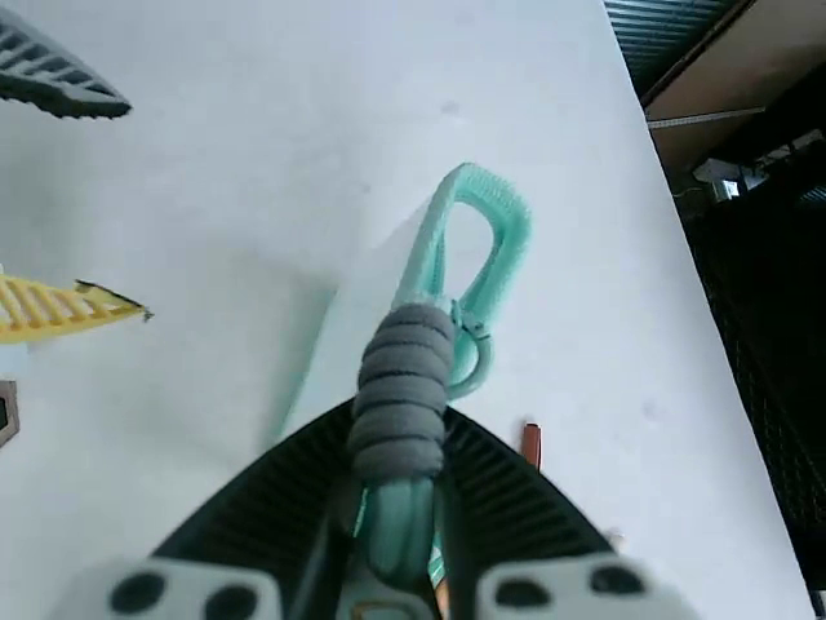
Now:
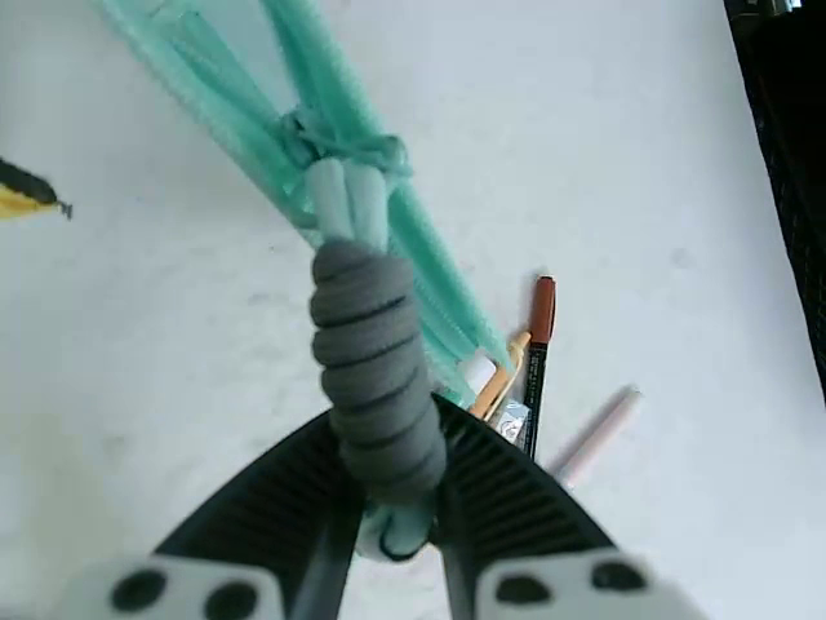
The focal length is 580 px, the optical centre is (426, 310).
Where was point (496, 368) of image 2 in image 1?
hidden
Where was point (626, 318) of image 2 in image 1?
[604, 456]
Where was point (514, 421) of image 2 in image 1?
hidden
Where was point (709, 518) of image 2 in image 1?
out of view
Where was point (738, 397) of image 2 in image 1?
[712, 533]
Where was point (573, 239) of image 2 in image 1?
[554, 384]
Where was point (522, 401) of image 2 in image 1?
hidden
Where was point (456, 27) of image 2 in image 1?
[452, 209]
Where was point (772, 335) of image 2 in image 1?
[737, 473]
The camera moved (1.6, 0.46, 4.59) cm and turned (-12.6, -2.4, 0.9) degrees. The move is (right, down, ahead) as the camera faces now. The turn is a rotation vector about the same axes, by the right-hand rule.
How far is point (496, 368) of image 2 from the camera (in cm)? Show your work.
In image 1: hidden, so can't triangulate
Depth by eye ≈ 33.3 cm
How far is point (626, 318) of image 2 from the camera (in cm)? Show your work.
In image 1: (604, 456)
Lens distortion: small
Corrected for the turn = (604, 456) rotated by (12.6, 2.4, -0.9) degrees = (627, 324)
Shift in y = 324 − 318 = 6 px, too small to triangulate
Depth by eye ≈ 37.9 cm
